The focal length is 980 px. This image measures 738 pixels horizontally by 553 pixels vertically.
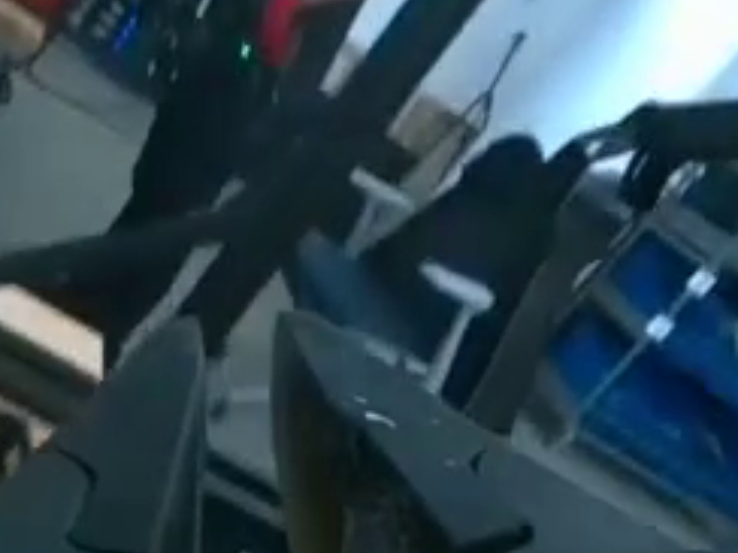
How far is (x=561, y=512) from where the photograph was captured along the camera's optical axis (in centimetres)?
6.9

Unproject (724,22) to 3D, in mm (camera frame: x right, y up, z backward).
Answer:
(1381, 1026, -4211)

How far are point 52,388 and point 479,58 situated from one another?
3665mm

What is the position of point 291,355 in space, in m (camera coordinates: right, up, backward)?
(-0.008, -0.007, -0.096)

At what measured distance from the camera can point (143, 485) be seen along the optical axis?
66mm

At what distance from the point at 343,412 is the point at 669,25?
441.3 centimetres

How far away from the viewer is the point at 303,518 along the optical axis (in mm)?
92

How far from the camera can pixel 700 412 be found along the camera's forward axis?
4.635m

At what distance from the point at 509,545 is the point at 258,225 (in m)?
0.654

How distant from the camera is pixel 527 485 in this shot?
73 mm

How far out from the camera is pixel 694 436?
4647 mm

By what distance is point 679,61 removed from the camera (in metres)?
4.240

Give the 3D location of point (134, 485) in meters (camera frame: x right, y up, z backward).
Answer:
(-0.016, -0.014, -0.066)

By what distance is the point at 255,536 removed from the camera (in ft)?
2.633

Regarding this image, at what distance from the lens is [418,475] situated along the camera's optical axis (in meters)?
0.072
